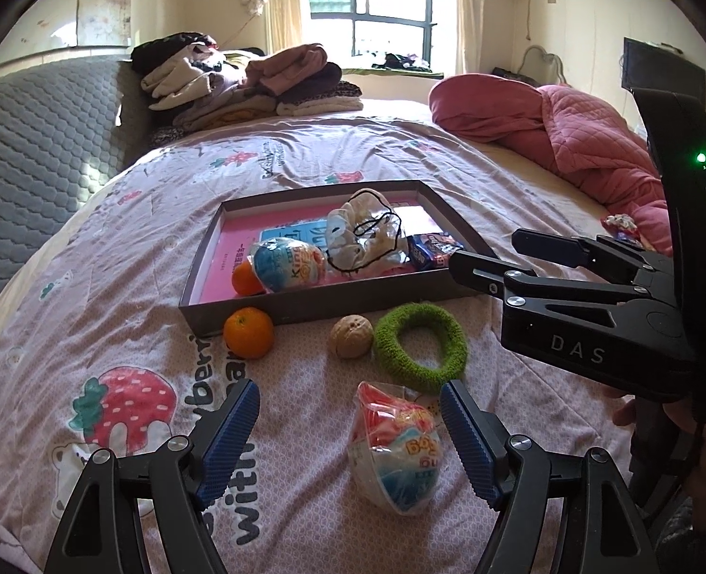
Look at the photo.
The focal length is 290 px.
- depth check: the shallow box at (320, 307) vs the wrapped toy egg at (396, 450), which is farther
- Looks like the shallow box.
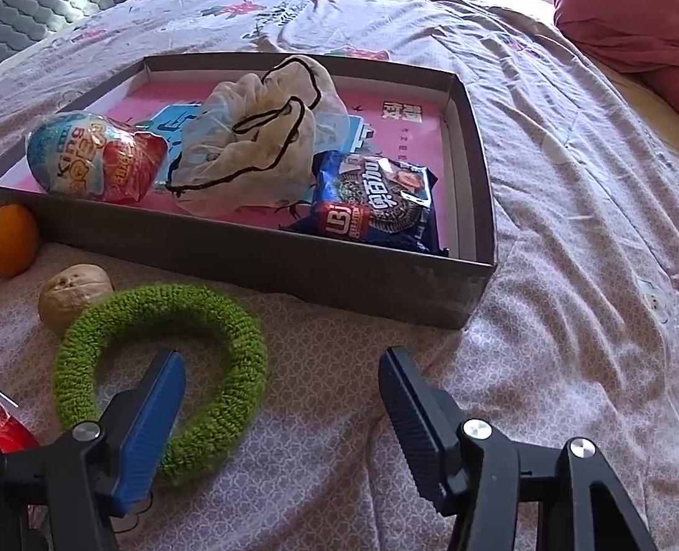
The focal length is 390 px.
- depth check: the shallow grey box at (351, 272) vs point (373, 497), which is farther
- Looks like the shallow grey box at (351, 272).
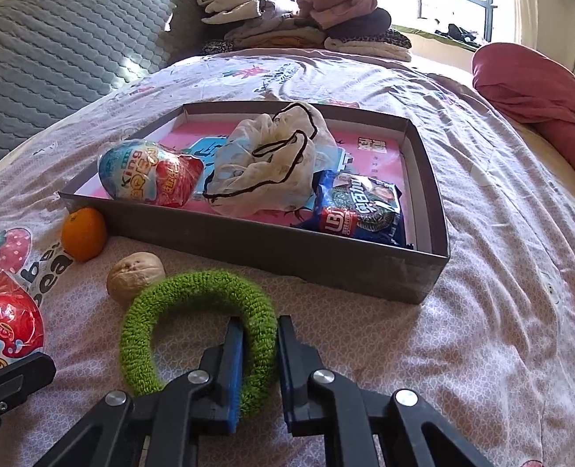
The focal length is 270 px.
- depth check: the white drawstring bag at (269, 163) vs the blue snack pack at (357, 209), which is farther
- Looks like the white drawstring bag.
